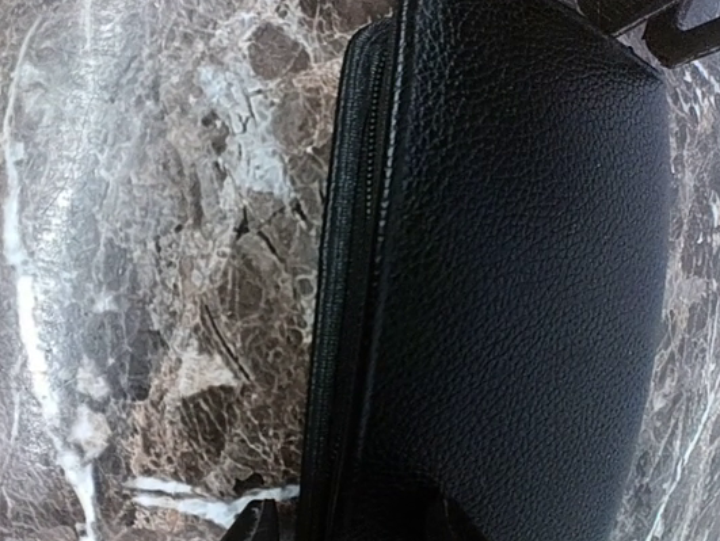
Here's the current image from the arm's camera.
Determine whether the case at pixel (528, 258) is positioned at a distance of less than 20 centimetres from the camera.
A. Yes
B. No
A
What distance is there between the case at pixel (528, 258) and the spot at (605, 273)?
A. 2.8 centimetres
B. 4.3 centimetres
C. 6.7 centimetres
A
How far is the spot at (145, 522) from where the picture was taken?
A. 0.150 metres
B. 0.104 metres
B
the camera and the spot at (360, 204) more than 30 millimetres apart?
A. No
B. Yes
B
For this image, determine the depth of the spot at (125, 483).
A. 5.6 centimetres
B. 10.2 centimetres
B
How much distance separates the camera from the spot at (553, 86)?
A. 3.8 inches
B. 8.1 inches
A
